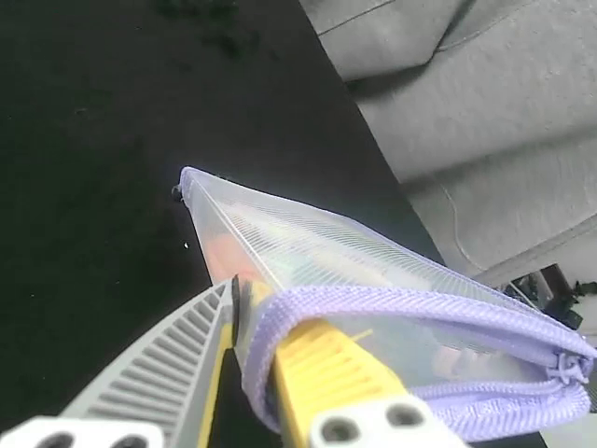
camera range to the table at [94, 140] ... 33.1 cm.
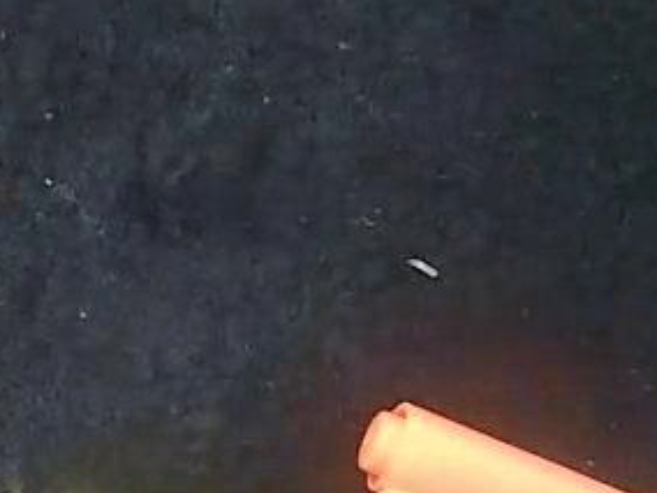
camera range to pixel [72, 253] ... 13.5 cm.
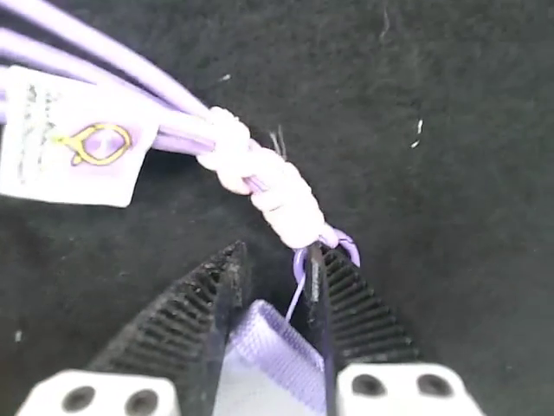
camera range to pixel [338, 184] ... 12.3 cm.
